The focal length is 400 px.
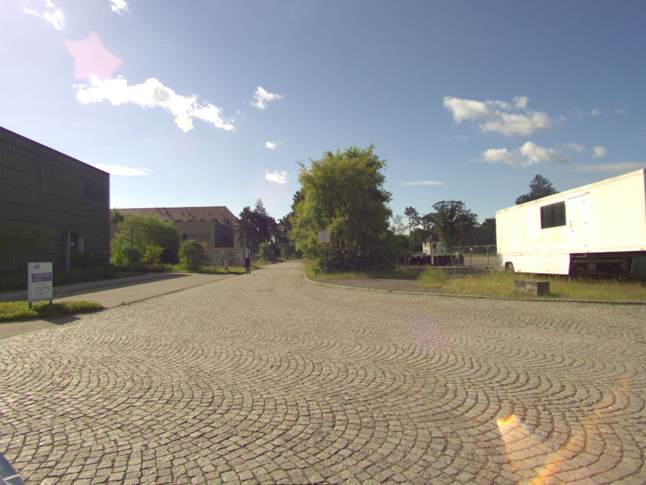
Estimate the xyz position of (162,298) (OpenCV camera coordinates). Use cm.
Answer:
(-602, 203, 1478)

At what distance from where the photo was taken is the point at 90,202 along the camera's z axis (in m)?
38.1

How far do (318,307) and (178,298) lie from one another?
5.94m

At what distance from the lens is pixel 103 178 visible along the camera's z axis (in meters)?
40.6

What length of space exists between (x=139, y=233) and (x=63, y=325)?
151 feet

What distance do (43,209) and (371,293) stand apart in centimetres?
2865

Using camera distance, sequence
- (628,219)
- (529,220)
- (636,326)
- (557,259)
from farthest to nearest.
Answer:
1. (529,220)
2. (557,259)
3. (628,219)
4. (636,326)

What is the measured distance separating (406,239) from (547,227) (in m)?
9.38

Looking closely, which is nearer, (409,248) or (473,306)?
(473,306)

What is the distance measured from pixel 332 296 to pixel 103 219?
3478cm

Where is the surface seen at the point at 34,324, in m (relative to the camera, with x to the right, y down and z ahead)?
(-6.51, 1.81, 8.71)

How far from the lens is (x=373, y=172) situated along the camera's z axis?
34.2 meters

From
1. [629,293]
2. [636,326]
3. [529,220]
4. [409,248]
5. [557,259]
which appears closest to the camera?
[636,326]

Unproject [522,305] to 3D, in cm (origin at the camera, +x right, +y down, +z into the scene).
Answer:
(553, 170, 1157)

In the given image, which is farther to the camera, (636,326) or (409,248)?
(409,248)

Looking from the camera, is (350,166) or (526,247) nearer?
(526,247)

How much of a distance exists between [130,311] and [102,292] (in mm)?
7532

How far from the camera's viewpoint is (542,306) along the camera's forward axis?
11305mm

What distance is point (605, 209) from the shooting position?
1457 cm

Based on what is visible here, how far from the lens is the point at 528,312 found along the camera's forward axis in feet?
34.1

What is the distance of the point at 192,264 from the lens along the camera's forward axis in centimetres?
3772

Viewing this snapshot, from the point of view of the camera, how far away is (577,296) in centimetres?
1282

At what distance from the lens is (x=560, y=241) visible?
17.2 metres
